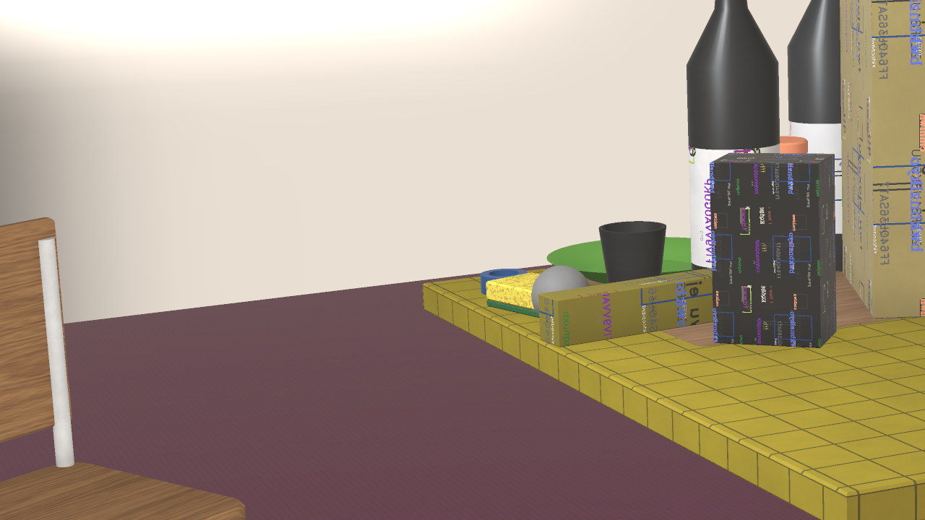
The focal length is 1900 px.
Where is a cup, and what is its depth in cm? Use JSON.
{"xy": [632, 249], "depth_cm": 184.4}
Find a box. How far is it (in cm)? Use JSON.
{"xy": [773, 248], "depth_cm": 166.3}
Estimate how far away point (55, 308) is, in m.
2.925
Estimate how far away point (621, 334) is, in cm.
174.0
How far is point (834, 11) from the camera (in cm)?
195.7
